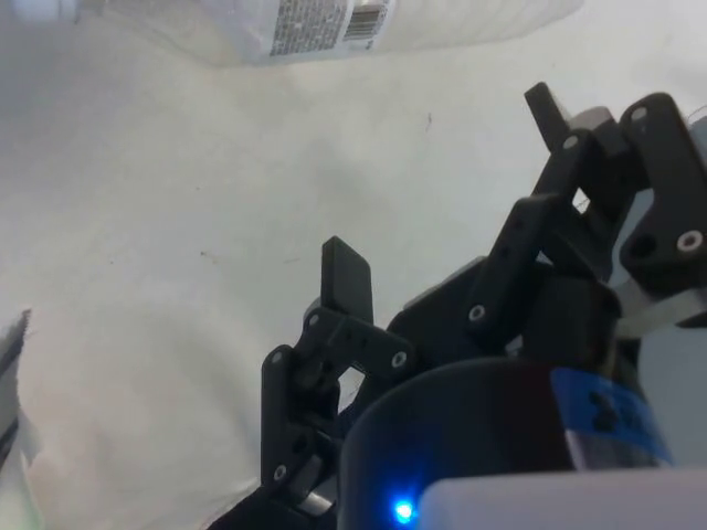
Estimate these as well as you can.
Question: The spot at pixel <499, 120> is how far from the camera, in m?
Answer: About 0.445 meters from the camera.

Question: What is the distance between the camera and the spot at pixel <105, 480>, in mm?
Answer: The spot at pixel <105, 480> sits about 602 millimeters away.

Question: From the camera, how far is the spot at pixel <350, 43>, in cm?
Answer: Approximately 24.5 centimeters.

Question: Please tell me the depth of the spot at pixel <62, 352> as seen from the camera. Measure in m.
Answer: Its depth is about 0.421 meters.

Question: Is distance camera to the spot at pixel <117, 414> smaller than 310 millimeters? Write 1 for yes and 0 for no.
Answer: 0

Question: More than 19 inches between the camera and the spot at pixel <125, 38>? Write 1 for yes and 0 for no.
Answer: 0

